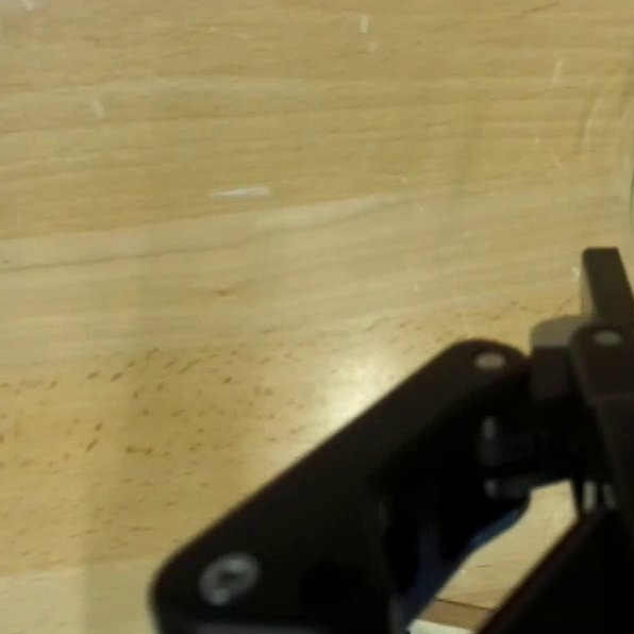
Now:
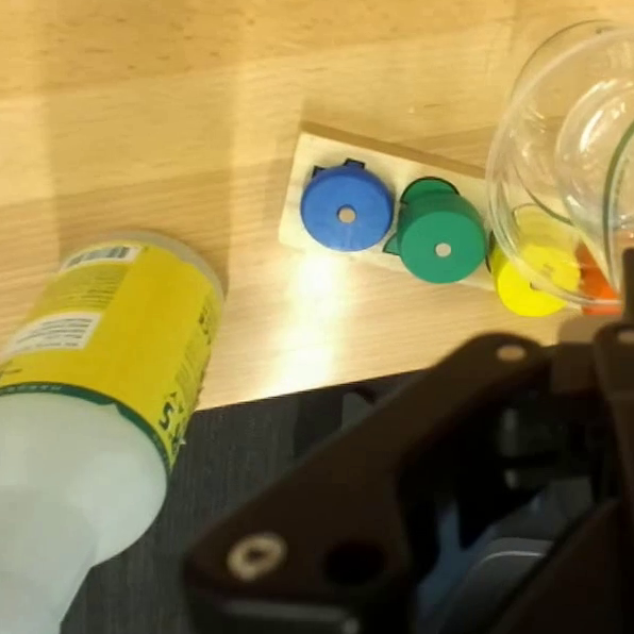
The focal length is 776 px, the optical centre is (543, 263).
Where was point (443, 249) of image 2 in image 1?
out of view
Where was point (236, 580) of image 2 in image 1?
on the gripper
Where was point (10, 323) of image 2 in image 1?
out of view
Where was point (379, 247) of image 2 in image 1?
out of view
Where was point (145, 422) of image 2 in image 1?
out of view
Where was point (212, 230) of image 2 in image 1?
out of view
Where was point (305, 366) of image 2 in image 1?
out of view
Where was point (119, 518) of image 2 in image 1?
out of view
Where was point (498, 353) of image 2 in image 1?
on the gripper
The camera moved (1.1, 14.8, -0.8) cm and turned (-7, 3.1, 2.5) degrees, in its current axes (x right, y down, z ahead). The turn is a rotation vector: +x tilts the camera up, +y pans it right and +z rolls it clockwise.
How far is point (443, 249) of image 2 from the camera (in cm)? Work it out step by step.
In image 1: out of view, so can't triangulate
Depth ≈ 32.3 cm
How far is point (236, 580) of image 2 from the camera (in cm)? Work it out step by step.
In image 1: it moves with the camera, so can't triangulate
Depth ≈ 8.0 cm
